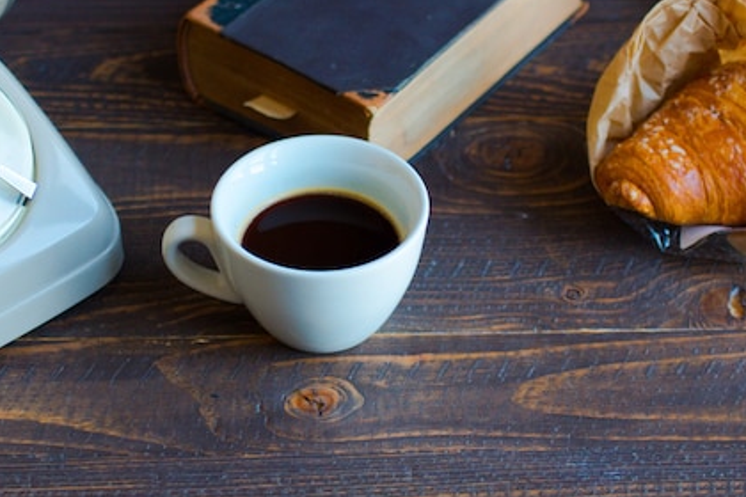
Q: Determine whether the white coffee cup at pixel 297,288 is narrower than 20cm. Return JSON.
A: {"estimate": true}
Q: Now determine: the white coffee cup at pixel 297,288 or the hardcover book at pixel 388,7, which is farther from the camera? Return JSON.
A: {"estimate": "hardcover book"}
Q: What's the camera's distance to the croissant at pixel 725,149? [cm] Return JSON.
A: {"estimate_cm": 89.6}
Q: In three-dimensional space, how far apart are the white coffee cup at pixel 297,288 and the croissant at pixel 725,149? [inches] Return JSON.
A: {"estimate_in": 7.8}
